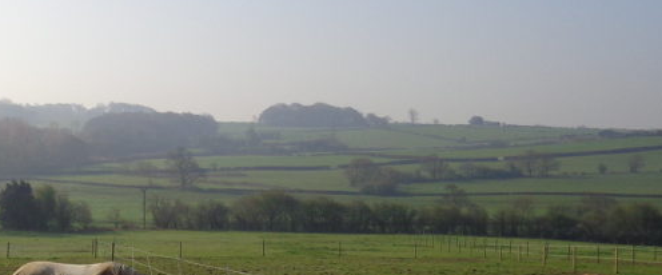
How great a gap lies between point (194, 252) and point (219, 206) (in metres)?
28.5

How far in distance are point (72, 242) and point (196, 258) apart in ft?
56.1

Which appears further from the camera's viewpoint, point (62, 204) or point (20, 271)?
point (62, 204)

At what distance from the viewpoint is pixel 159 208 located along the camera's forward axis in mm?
69585

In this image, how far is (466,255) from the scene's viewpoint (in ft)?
139

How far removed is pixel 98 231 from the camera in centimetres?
6148

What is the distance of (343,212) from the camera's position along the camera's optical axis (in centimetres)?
6967

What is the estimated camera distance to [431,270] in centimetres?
3049

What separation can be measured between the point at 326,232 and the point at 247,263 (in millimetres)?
34880

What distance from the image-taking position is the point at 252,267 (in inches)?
1228

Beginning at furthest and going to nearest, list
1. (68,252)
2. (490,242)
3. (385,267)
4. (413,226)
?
(413,226), (490,242), (68,252), (385,267)

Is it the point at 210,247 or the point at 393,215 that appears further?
the point at 393,215

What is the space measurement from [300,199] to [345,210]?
6238mm

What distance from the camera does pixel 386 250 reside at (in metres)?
48.0

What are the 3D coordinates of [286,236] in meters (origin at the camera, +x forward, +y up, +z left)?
(60.28, -7.53, 3.48)

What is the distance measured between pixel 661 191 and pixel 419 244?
34.9 metres

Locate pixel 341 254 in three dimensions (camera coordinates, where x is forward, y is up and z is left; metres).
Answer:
(41.89, -6.08, -0.41)

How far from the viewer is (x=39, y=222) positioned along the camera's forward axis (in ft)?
205

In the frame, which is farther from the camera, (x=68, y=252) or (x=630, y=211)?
(x=630, y=211)

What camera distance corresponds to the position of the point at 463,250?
4810cm

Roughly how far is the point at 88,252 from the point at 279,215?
32355mm

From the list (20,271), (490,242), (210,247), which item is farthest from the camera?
(490,242)

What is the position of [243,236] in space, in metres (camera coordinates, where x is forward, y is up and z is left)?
(58.88, -7.41, 6.56)
